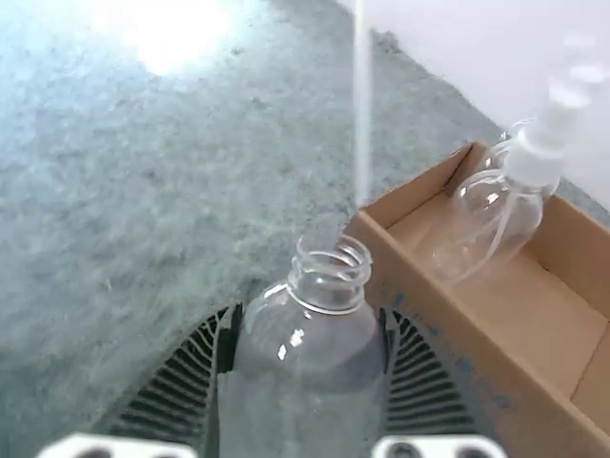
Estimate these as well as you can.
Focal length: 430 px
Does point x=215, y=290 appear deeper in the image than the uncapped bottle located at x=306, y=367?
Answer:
yes
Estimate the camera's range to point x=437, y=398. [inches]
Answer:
3.5 in
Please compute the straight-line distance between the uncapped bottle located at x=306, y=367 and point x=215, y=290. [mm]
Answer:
166 mm
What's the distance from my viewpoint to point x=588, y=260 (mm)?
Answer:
335 mm
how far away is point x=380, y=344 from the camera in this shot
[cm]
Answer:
12.0 cm
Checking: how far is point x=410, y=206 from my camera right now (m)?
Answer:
0.355 m
